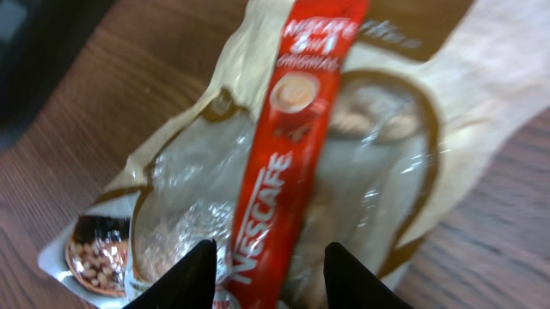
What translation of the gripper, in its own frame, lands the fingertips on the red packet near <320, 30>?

0.8 inches right / 2.7 inches up / 2.2 inches forward

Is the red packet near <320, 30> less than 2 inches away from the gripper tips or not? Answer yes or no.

No

